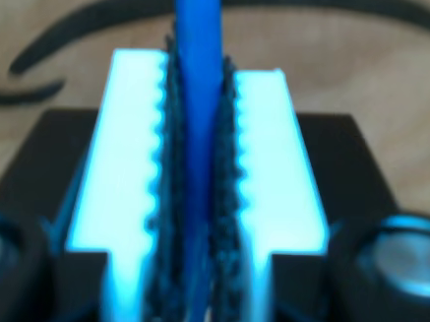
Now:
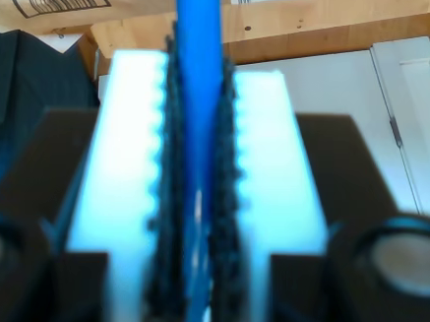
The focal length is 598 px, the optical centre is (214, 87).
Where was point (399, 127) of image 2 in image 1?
out of view
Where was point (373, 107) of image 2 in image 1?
out of view
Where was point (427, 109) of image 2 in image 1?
out of view
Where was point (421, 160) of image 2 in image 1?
out of view
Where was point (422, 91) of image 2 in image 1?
out of view
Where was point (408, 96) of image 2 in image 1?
out of view
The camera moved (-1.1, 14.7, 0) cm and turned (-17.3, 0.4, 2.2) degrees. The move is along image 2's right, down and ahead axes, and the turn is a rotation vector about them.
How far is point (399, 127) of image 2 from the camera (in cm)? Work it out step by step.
Match in image 1: out of view, so can't triangulate
Depth by eye ≈ 197.3 cm
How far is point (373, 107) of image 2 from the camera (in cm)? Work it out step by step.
Match in image 1: out of view, so can't triangulate
Depth by eye ≈ 201.6 cm
